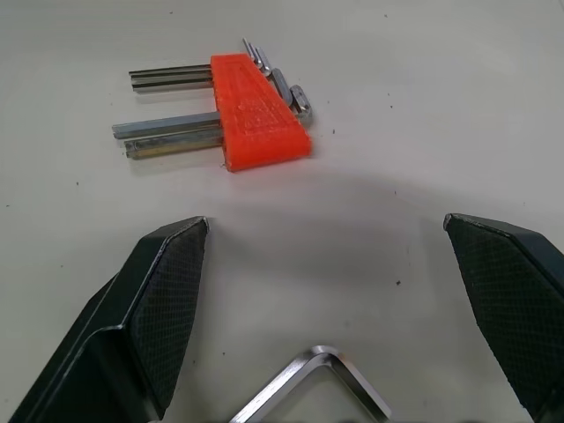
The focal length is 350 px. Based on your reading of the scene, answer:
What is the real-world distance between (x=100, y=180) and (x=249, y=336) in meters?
0.063

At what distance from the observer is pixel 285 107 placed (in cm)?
11.8

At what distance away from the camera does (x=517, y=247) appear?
71 millimetres

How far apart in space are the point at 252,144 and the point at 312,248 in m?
0.037

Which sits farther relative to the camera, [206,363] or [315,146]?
[315,146]

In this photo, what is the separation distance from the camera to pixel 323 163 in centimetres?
12.0

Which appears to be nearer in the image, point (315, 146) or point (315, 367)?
point (315, 367)

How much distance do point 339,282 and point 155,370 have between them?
0.055 metres

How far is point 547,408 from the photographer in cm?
6.3

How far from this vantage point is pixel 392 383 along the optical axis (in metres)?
0.088

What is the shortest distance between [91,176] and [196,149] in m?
0.032

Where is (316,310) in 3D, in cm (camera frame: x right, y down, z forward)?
(1.1, 2.7, 9.6)

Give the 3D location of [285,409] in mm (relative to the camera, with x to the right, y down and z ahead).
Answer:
(2, 48, 83)

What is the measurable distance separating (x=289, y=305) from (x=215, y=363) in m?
0.024

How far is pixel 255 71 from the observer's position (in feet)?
0.408

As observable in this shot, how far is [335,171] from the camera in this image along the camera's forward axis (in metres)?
0.119

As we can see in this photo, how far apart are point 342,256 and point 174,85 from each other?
8.2cm

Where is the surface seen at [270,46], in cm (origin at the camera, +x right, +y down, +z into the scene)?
(-0.3, -6.7, 14.0)

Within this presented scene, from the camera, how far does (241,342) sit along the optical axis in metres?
0.089

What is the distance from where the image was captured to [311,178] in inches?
4.57
